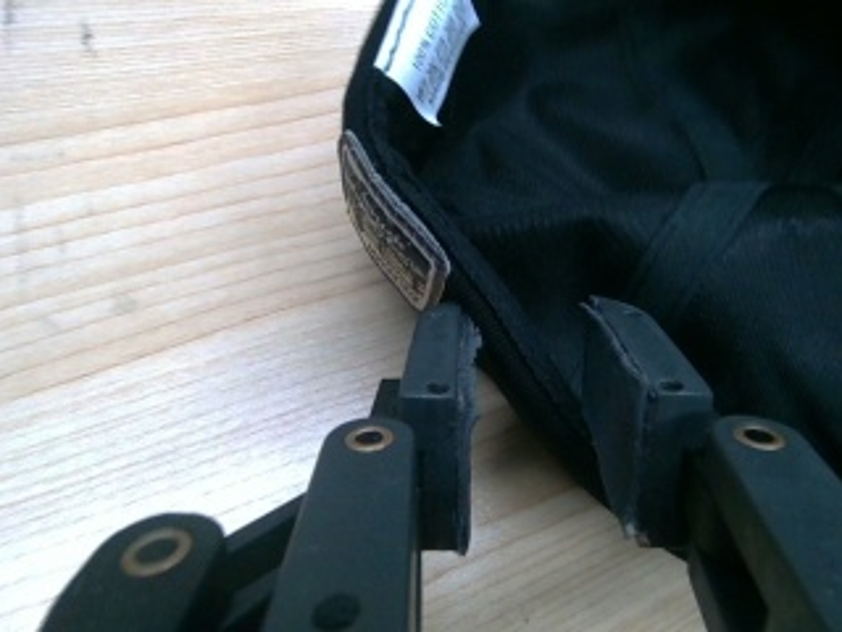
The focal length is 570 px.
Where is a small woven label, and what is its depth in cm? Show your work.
Location: (393, 240)
Edge pixels: (340, 167), (440, 296)
Span in the image = sqrt((440 - 340)**2 + (296 - 167)**2) = 163 px
Actual span ~ 2.6 cm
Distance = focal length * actual span / span in the image = 570 * 2.6 / 163 = 9.1 cm
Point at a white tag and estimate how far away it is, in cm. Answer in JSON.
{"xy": [427, 48], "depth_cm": 9.2}
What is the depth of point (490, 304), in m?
0.09
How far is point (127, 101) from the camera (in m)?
0.16
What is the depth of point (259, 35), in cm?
18.5
